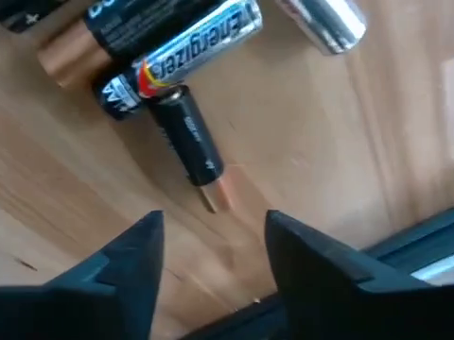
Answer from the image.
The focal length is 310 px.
Taking the silvery battery @ (232, 23) as the fixed target, in which direction, right or left, must the silvery-grey battery @ (330, 19) travel within the frame?
1. left
2. right
1
Within the camera frame, is the silvery battery @ (232, 23) situated up or down from the dark battery @ (172, 108)?
1. down
2. up
2
quick one: in the image, would the copper-topped battery @ (122, 27) go down or up to get to the dark battery @ (172, 108)?
1. down
2. up
1
Compared to the copper-topped battery @ (122, 27), does the silvery battery @ (232, 23) lie to the left or the right in this wrist-camera image?
1. right
2. left
1
hey, in this photo is the dark battery @ (172, 108) on the left or right side of the silvery-grey battery @ (330, 19)?
1. left
2. right
1
